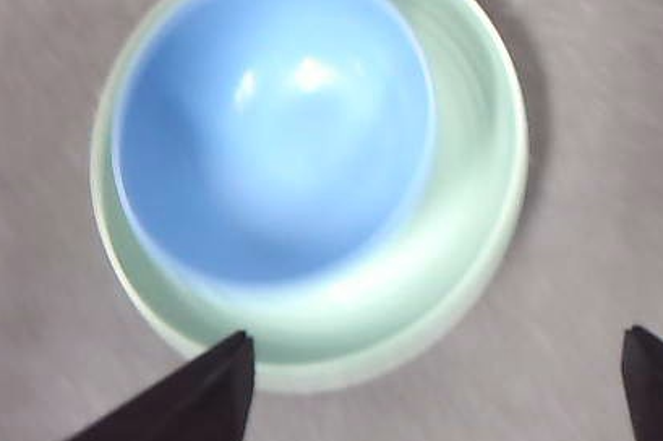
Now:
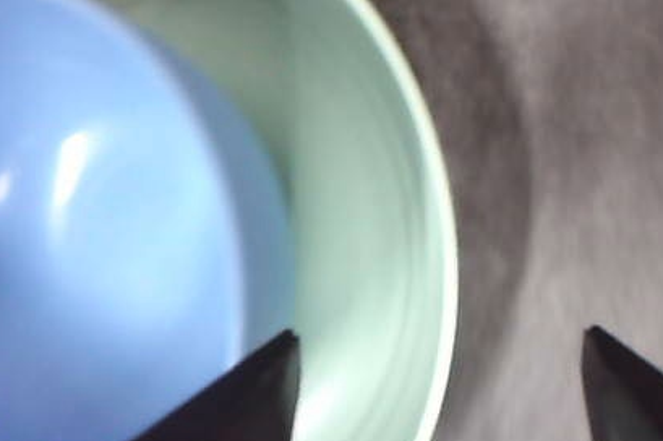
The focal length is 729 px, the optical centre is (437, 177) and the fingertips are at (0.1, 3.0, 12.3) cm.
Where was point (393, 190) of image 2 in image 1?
[471, 113]
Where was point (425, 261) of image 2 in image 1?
[491, 158]
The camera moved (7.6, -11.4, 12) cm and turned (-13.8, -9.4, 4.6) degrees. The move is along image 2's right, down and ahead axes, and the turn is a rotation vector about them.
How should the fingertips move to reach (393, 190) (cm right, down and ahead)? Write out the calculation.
In image 1: (471, 113)
Lens distortion: small
Without the rotation = (471, 113) rotated by (13.8, 9.4, -4.6) degrees = (585, -83)
Disparity in y = -83 - 190 = -273 px
Pixels from centre = -83 - 177 = -260 px
Depth = (focal length * move down - pixels from centre * move ahead) / disparity = (729 * (-11.4) - (-260) * 12) / (-273) = (-8310.6 - (-3120)) / (-273) = -5190.6 / (-273) = 19.0 cm
Right of the camera = (x - centre x) * depth / focal length = (393 - 437) * 19.0 / 729 = -1.1 cm
Down from the camera = (y - centre y) * depth / focal length = (190 - 177) * 19.0 / 729 = 0.3 cm
From the fingertips = (right, down, depth) - fingertips = (-1.1, 0.3, 19.0) - (0.1, 3.0, 12.3) = (-1.2, -2.7, 6.7) cm
Between the fingers? no
